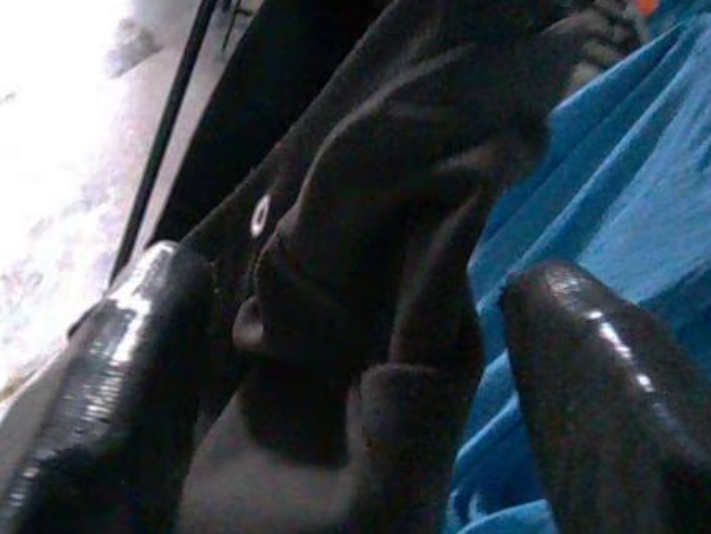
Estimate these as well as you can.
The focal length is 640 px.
[request] From the viewpoint of this shot, is the black garment at pixel [392, 161] under 75 mm away?
a. No b. Yes
[reply] a
[request] Depth reading at the spot at [566, 282]?
a. 90 mm b. 196 mm c. 288 mm d. 133 mm
[reply] a
[request] From the camera's viewpoint, is the spot at [547, 455] closer in than the spot at [255, 458]?
a. No b. Yes
[reply] b
[request] Estimate the real-world distance between the black garment at pixel [392, 161] and the spot at [512, 172].
a. 19 mm b. 51 mm c. 31 mm
[reply] a
